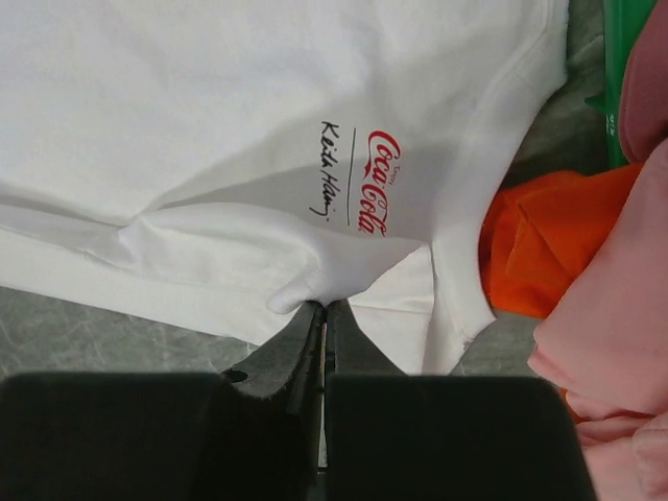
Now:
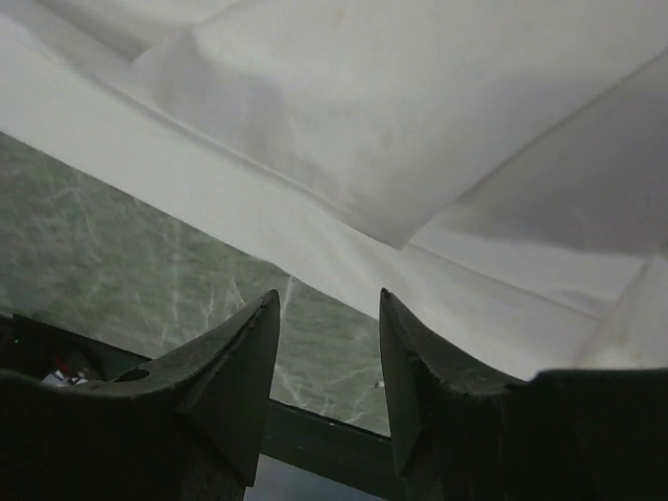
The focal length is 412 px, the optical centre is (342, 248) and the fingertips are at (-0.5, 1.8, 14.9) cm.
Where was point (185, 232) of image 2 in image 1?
[168, 332]
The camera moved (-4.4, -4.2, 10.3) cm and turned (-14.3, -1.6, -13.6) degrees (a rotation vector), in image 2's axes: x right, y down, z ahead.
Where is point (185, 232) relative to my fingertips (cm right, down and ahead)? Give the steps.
Same point in image 1: (168, 332)
Lens distortion: small
Without the rotation = (168, 332) rotated by (14.3, 1.6, 13.6) degrees = (180, 188)
Disparity in y = 188 - 232 = -44 px
Pixels from centre = 188 - 248 = -60 px
Depth = (focal length * move down - pixels from centre * move ahead) / disparity = (412 * (-4.2) - (-60) * 10.3) / (-44) = (-1730.4 - (-618)) / (-44) = -1112.4 / (-44) = 25.3 cm
Right of the camera = (x - centre x) * depth / focal length = (185 - 342) * 25.3 / 412 = -9.6 cm
Down from the camera = (y - centre y) * depth / focal length = (232 - 248) * 25.3 / 412 = -1.0 cm
Offset = (right, down, depth) - fingertips = (-9.6, -1.0, 25.3) - (-0.5, 1.8, 14.9) = (-9.1, -2.8, 10.4) cm
Would the fingertips close on that exact spot? no
